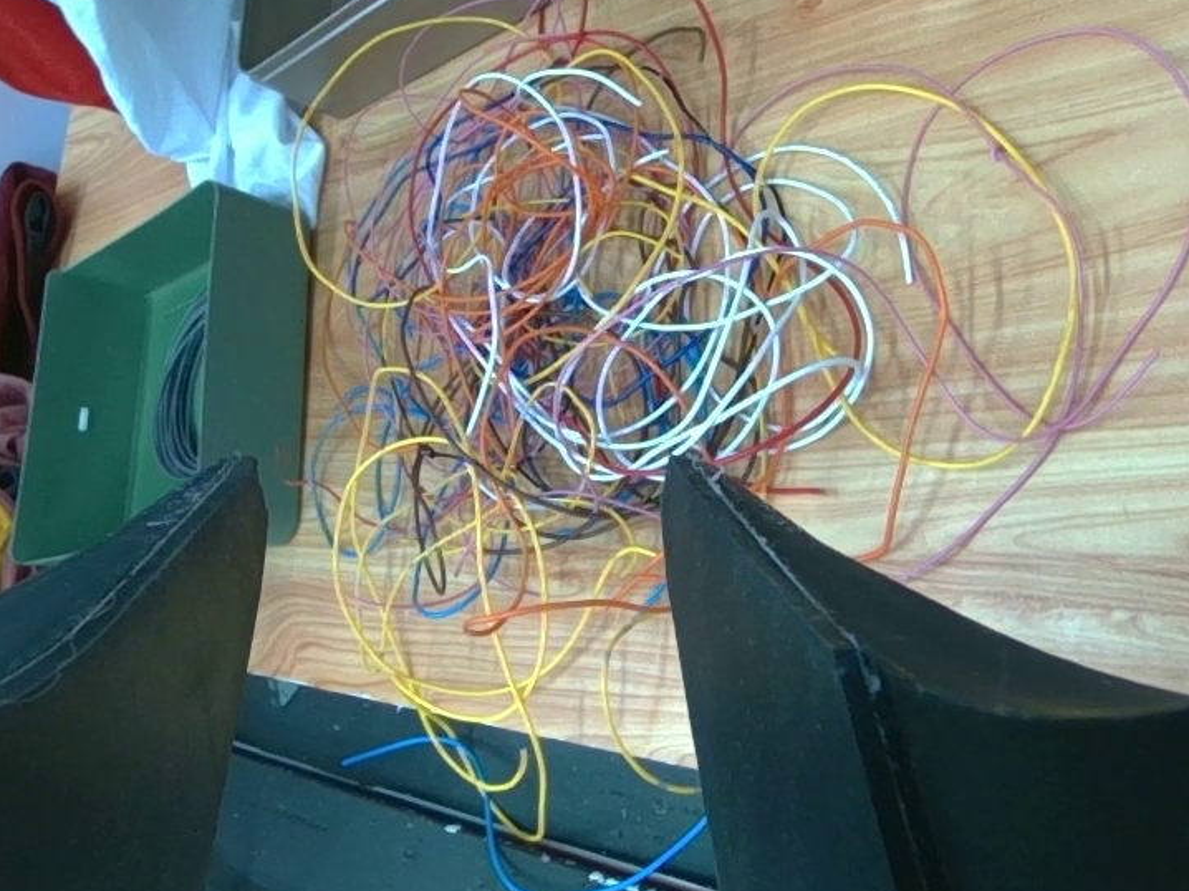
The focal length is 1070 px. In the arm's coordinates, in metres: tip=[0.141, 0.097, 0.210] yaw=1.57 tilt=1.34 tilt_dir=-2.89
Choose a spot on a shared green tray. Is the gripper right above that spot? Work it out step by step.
Shared green tray: pixel (214, 242)
Where the gripper would land: (1014, 616)
Error right in the picture ~ -0.322 m
Error up in the picture ~ 0.205 m
Picture right, in the arm's axes = (cos(yaw), sin(yaw)) = (cos(1.57), sin(1.57)) = (0.001, 1.000)
Picture up, in the arm's axes = (-sin(yaw), cos(yaw)) = (-1.000, 0.001)
Move = error right * picture right + error up * picture up = -0.322 * (0.001, 1.000) + 0.205 * (-1.000, 0.001) = (-0.205, -0.322) m
Goal = tip + move = (0.141, 0.097) + (-0.205, -0.322) = (-0.064, -0.225) m
Length of the move = sqrt((-0.205)**2 + (-0.322)**2) = 0.382 m
Lined up (within 0.02 m)? 0.382 >= 0.02, so no
